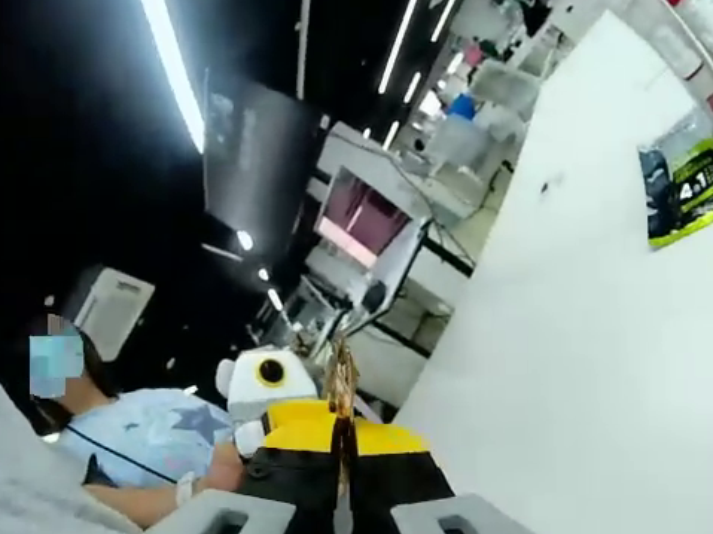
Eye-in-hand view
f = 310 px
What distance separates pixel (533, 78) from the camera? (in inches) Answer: 52.8 in
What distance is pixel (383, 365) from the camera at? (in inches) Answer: 72.8 in
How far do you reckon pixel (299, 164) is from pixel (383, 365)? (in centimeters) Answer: 144.0 cm
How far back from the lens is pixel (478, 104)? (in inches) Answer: 92.7 in
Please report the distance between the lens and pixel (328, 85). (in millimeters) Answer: 3949 mm
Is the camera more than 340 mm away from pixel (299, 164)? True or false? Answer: true
